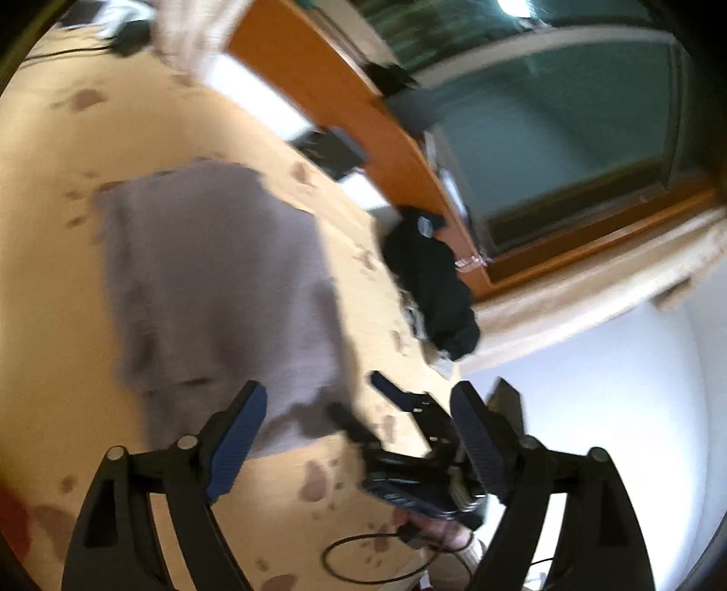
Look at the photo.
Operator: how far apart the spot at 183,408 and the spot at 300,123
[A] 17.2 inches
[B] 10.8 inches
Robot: A
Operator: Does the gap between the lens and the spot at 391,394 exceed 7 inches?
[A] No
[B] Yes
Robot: B
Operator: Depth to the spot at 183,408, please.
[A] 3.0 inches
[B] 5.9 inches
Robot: B
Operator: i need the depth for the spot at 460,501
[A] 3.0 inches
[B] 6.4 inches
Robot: B
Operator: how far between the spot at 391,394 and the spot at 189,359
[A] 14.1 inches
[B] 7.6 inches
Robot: B
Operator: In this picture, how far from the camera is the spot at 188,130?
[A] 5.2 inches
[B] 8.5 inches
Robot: B
